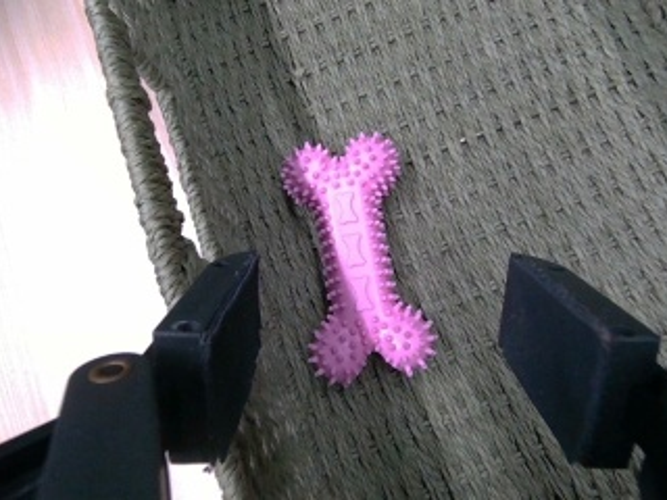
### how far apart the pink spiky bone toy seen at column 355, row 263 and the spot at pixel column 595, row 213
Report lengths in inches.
5.0 inches

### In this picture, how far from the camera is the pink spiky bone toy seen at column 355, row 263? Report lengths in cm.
20.6 centimeters

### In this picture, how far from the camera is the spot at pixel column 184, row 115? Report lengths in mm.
204 millimeters

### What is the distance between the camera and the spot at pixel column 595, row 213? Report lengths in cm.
22.8 centimeters

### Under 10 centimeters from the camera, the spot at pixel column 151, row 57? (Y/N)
N

